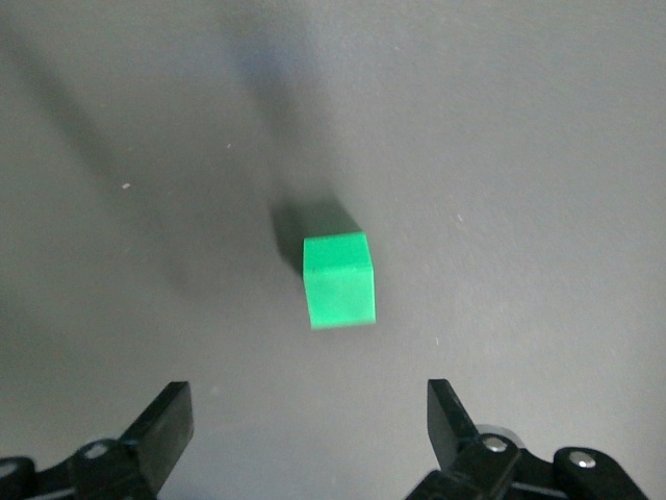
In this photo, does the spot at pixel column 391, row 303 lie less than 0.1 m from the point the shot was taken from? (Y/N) N
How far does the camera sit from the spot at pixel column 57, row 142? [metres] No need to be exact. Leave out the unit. 0.19
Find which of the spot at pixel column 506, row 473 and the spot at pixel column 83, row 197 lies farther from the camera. spot at pixel column 83, row 197
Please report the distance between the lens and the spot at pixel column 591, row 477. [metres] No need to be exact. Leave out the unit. 0.09
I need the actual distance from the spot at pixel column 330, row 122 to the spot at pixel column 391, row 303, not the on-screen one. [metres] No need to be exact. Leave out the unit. 0.12
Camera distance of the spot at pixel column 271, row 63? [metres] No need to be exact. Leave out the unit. 0.18
